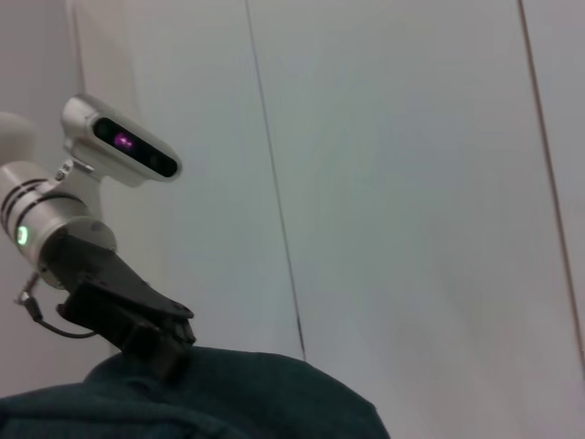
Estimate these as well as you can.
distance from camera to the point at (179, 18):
902 millimetres
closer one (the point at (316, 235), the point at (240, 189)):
the point at (316, 235)
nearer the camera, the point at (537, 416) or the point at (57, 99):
the point at (537, 416)
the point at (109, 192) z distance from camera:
1209 millimetres
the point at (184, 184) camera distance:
935 millimetres
